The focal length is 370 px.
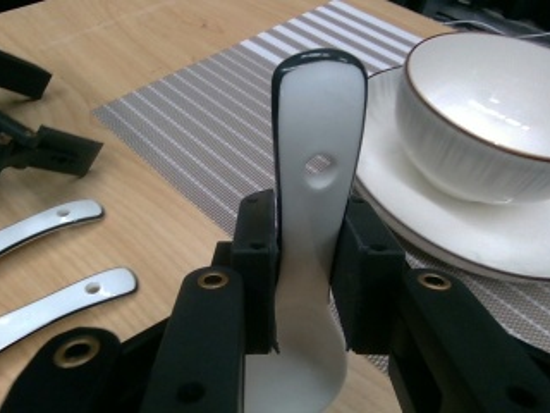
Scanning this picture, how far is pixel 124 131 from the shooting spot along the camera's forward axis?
261 millimetres

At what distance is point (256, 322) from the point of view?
0.261 feet

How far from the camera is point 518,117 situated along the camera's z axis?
22.6 cm

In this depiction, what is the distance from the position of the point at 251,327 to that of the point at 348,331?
22mm

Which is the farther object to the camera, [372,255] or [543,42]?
[543,42]

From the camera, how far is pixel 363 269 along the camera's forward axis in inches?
2.96

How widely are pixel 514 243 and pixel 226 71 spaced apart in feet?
0.811

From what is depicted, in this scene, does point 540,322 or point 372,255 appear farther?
point 540,322

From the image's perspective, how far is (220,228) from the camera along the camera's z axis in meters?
0.218

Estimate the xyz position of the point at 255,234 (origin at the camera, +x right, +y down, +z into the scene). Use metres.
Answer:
(-0.004, 0.006, 0.082)

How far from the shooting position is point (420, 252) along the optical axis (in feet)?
0.712

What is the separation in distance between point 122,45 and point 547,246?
1.173ft

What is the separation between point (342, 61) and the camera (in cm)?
7.2

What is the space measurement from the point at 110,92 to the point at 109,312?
0.606ft

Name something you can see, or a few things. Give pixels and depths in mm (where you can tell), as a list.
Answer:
- white bowl (519, 110): 227 mm
- white ceramic soup spoon (317, 162)
- striped placemat (193, 129): 268 mm
- white plate (502, 246): 217 mm

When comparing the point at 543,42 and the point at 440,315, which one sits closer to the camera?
the point at 440,315

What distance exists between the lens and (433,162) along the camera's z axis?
201 millimetres

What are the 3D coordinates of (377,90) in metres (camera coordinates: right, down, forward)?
(0.072, -0.082, 0.265)
